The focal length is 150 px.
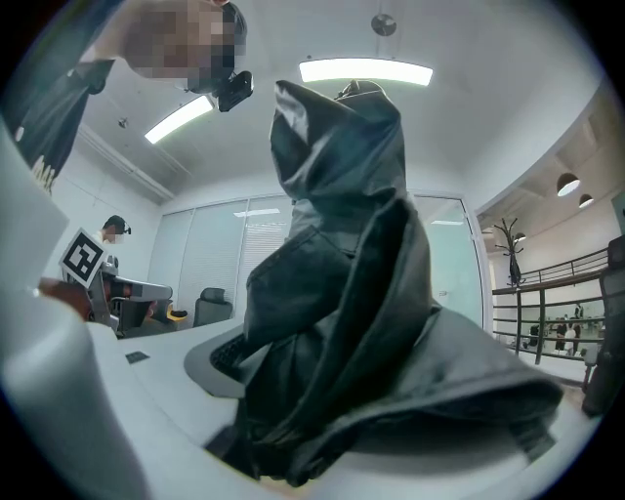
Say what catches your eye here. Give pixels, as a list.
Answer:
- black folded fabric umbrella (342, 292)

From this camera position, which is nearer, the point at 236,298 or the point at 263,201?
the point at 236,298

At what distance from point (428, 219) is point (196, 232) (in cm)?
315.0

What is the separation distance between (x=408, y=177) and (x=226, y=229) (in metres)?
2.53

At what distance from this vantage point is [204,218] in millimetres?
1901

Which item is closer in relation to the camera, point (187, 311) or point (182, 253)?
point (187, 311)

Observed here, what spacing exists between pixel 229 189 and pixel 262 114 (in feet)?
4.07

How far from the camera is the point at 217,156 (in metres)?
2.20

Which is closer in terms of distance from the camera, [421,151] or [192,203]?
[421,151]

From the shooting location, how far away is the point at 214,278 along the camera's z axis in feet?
5.37

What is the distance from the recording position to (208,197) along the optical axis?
198.4cm

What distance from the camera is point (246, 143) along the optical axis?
6.829 ft

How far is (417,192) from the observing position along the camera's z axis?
1.57 metres

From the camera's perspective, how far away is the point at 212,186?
203.8 centimetres

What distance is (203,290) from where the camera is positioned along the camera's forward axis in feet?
4.82

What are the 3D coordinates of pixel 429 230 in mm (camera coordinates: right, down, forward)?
(1375, -196, 1475)

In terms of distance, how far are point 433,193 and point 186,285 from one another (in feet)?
11.73

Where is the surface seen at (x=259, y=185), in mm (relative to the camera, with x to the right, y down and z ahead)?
(-749, -873, 1902)
